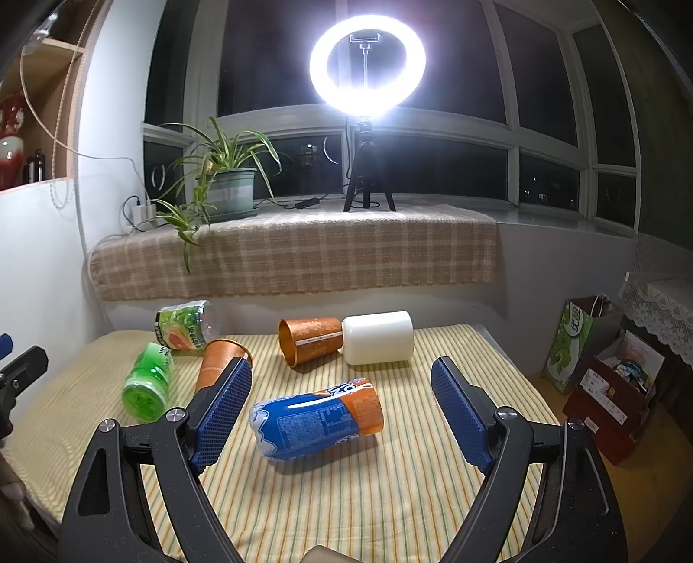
**Question:** Grasp planning: width of the white cylinder? I need it in centimeters. Round it.
**Answer:** Approx. 9 cm.

**Question:** Give me the range from the camera to the white cylinder. I need it in centimeters. Round it.
**Answer:** Approx. 35 cm.

**Question:** What's the distance from my viewpoint to the plant? I need it in centimeters. Round it.
**Answer:** Approx. 51 cm.

**Question:** what is distance of the green bottle to the camera
I need it in centimeters. Round it.
**Answer:** Approx. 24 cm.

